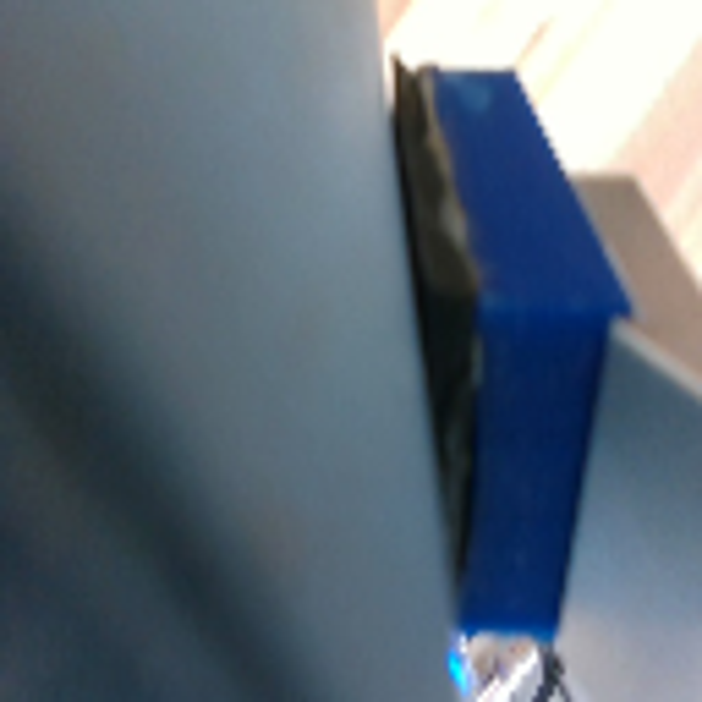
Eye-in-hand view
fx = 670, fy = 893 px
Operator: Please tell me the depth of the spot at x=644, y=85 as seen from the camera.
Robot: 18.6 inches
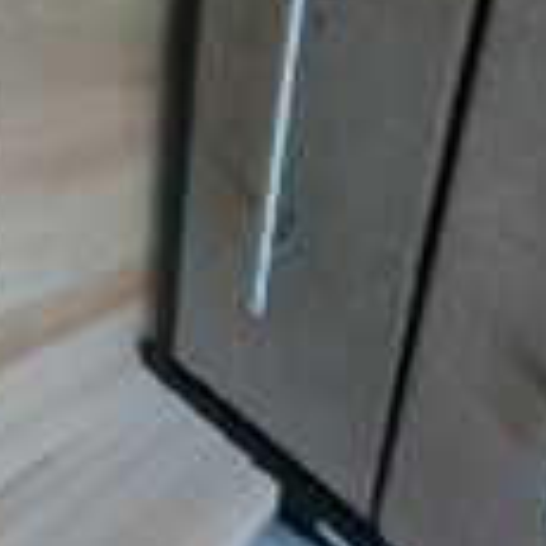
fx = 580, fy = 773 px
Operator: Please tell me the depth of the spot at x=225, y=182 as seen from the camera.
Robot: 17.6 inches
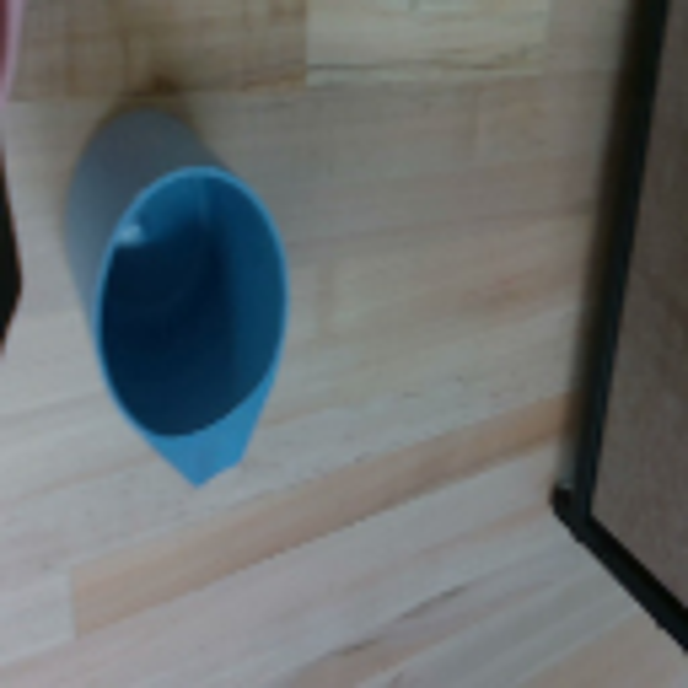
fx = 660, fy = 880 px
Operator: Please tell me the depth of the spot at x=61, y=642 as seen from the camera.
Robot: 14.7 inches
